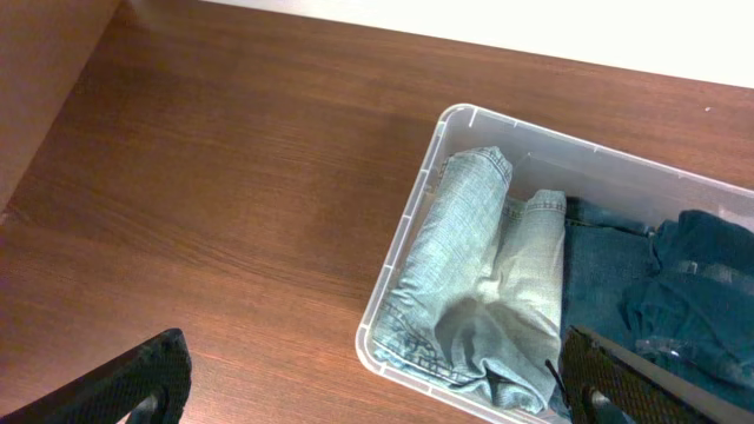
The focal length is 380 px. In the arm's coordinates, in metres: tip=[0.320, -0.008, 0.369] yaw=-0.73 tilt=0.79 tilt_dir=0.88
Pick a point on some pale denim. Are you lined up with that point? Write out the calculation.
Pale denim: pixel (467, 329)
Spot straight below the gripper: (388, 346)
Error right in the picture ~ 0.075 m
Error up in the picture ~ 0.016 m
Picture right, in the arm's axes = (cos(yaw), sin(yaw)) = (cos(-0.73), sin(-0.73)) = (0.745, -0.667)
Picture up, in the arm's axes = (-sin(yaw), cos(yaw)) = (0.667, 0.745)
Move = error right * picture right + error up * picture up = 0.075 * (0.745, -0.667) + 0.016 * (0.667, 0.745) = (0.067, -0.038) m
New position = tip + move = (0.320, -0.008) + (0.067, -0.038) = (0.387, -0.046) m
Distance to move = sqrt(0.067**2 + (-0.038)**2) = 0.077 m
Lined up (within 0.02 m)? 0.077 >= 0.02, so no
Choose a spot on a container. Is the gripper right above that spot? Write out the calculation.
Container: pixel (634, 186)
Spot straight below the gripper: (388, 346)
Error right in the picture ~ 0.258 m
Error up in the picture ~ 0.158 m
Picture right, in the arm's axes = (cos(yaw), sin(yaw)) = (cos(-0.73), sin(-0.73)) = (0.745, -0.667)
Picture up, in the arm's axes = (-sin(yaw), cos(yaw)) = (0.667, 0.745)
Move = error right * picture right + error up * picture up = 0.258 * (0.745, -0.667) + 0.158 * (0.667, 0.745) = (0.298, -0.054) m
New position = tip + move = (0.320, -0.008) + (0.298, -0.054) = (0.618, -0.062) m
Distance to move = sqrt(0.298**2 + (-0.054)**2) = 0.303 m
Lined up (within 0.02 m)? 0.303 >= 0.02, so no
